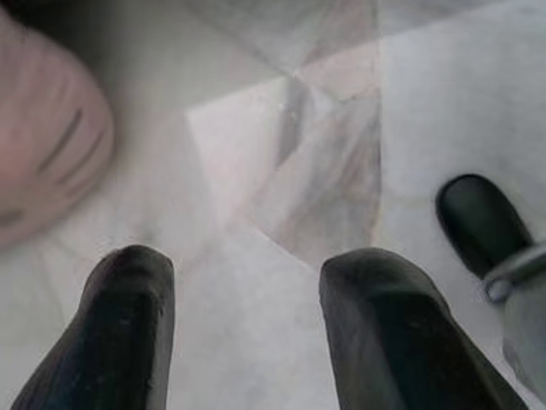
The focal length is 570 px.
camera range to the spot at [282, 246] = 652 millimeters
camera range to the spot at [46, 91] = 470 millimeters
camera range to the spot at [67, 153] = 529 millimeters
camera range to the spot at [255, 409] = 657 millimeters
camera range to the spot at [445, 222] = 622 millimeters
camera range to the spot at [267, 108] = 651 millimeters
